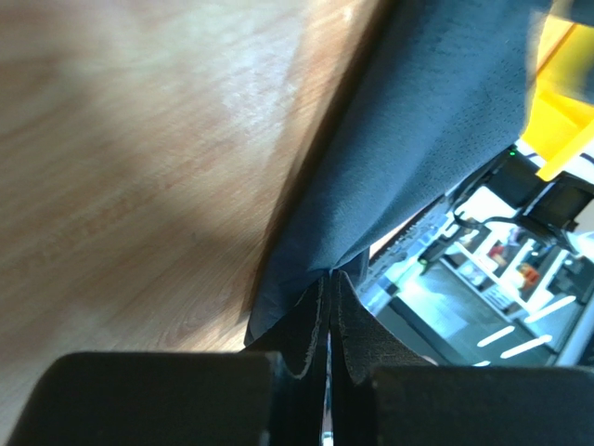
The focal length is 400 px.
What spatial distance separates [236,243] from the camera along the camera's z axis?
0.098 meters

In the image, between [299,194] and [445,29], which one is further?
[299,194]

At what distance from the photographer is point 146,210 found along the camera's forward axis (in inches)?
2.49

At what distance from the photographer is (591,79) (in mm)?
68

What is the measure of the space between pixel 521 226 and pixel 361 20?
0.505 metres

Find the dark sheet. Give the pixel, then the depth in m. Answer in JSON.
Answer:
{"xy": [422, 121], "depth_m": 0.091}

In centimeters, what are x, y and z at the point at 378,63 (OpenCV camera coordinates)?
(1.6, -3.1, 7.8)

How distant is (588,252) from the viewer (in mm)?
425

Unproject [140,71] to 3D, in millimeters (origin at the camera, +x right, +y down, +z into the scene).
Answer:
(-17, -16, 45)

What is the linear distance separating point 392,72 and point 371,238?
0.063 meters

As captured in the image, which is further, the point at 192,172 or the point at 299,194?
the point at 299,194

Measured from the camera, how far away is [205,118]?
0.058 m

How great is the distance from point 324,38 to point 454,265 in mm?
4340

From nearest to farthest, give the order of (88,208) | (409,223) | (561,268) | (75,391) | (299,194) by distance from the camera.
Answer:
(75,391) < (88,208) < (299,194) < (409,223) < (561,268)

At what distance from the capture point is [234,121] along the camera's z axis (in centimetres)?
6.3

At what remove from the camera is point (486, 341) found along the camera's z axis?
371.7 centimetres

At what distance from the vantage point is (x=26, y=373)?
7.2 centimetres

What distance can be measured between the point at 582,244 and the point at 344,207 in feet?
1.460
